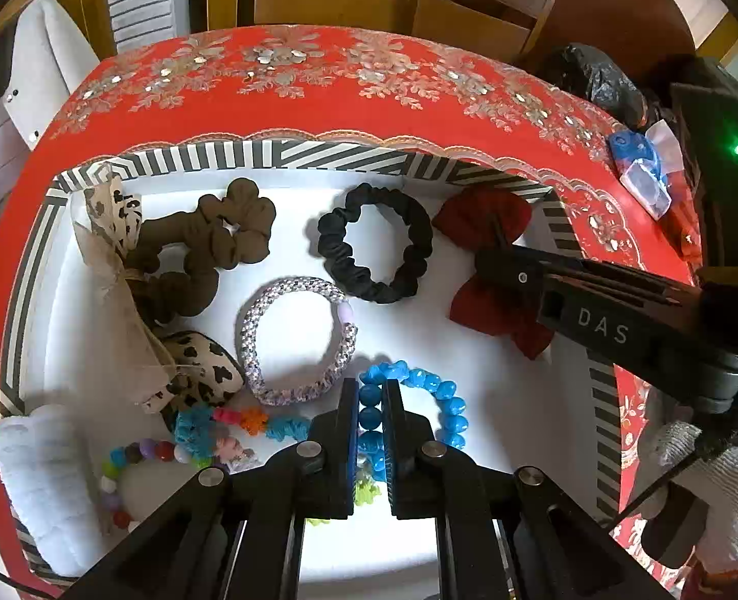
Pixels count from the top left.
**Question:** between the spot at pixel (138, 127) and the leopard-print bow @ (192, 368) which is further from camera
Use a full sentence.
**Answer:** Checking the spot at pixel (138, 127) against the leopard-print bow @ (192, 368), the farther from the camera turns out to be the spot at pixel (138, 127).

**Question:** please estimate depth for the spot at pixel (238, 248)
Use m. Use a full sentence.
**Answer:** The distance between the lens and the spot at pixel (238, 248) is 0.139 m.

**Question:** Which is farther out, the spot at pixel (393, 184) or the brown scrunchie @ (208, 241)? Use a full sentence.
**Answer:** Between the spot at pixel (393, 184) and the brown scrunchie @ (208, 241), the object deeper in the scene is the spot at pixel (393, 184).

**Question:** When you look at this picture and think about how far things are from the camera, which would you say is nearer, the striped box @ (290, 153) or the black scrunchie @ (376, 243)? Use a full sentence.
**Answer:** In this photo, of the striped box @ (290, 153) and the black scrunchie @ (376, 243), the one closer to the camera is the striped box.

